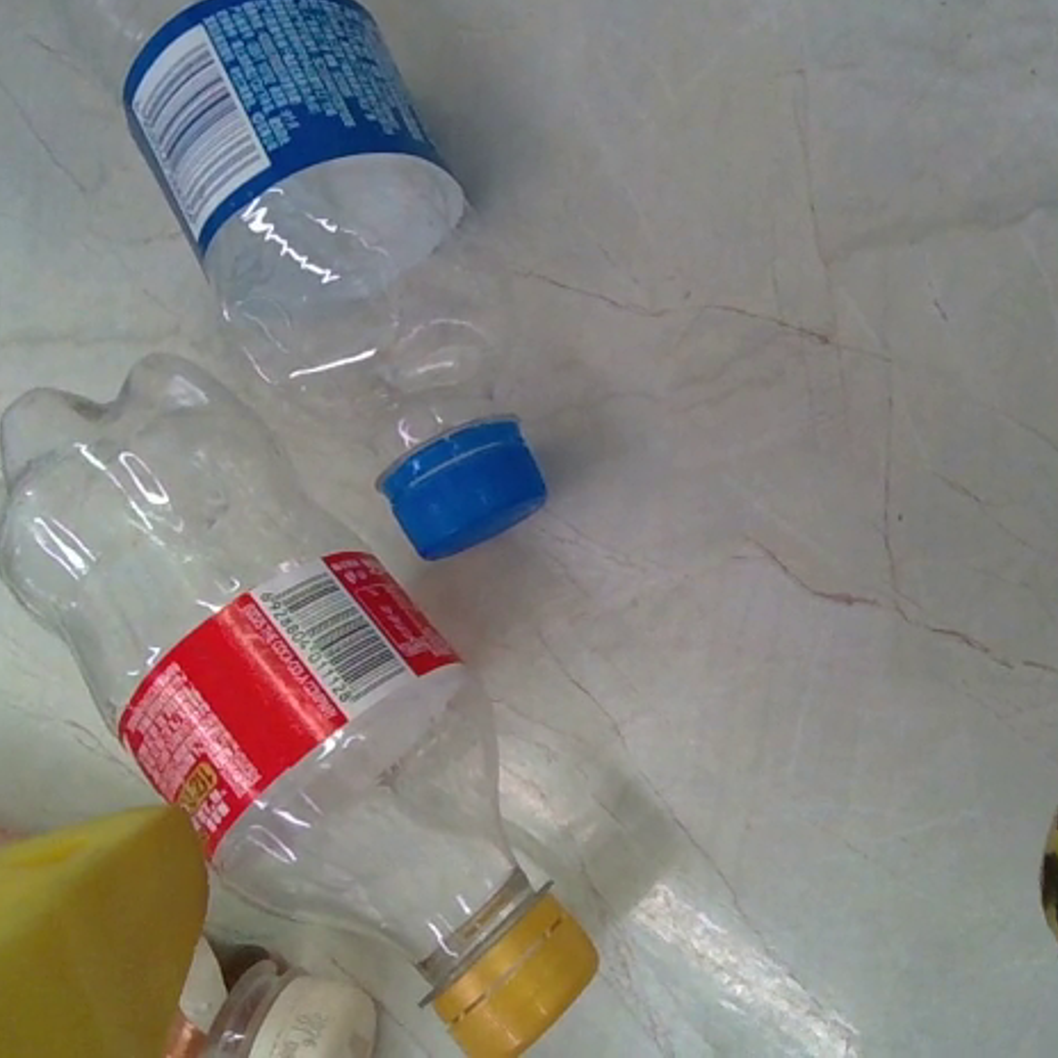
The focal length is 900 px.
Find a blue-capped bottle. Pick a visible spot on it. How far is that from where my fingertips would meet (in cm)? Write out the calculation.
Where the fingertips would meet: at (621, 851), depth ≈ 9.3 cm
Blue-capped bottle: at (311, 190), depth ≈ 16.5 cm
Ahead = object depth - fingertip depth = 16.5 - 9.3 = 7.2 cm
Right of the fingertips ≈ -5.6 cm
Down from the fingertips ≈ -9.5 cm
Distance = sqrt(ahead^2 + right^2 + down^2) = sqrt(7.2^2 + (-5.6)^2 + (-9.5)^2) = 13.2 cm
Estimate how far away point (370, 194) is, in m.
0.169
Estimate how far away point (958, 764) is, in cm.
17.5
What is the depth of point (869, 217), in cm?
18.4
